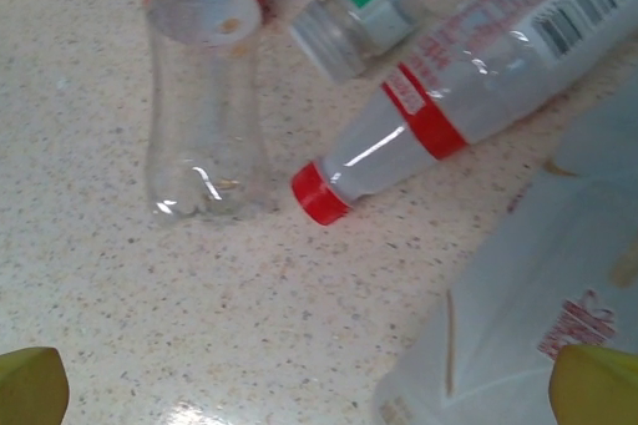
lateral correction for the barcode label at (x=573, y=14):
Right.
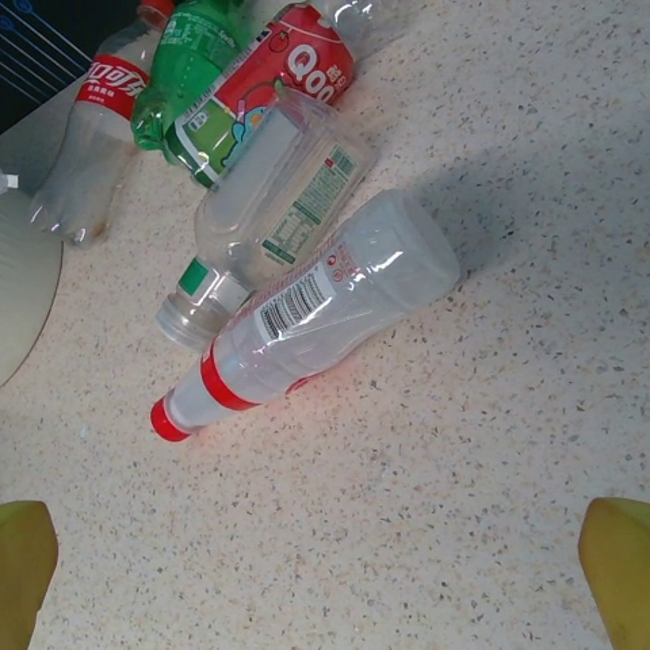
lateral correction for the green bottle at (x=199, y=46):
Left.
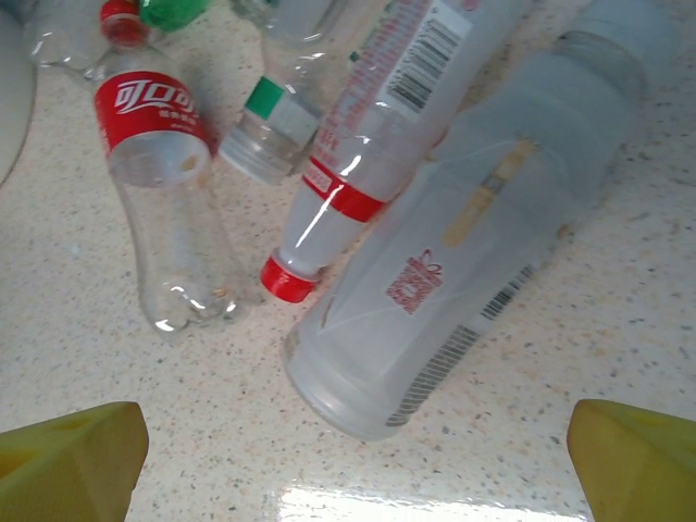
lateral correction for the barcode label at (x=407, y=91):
Right.
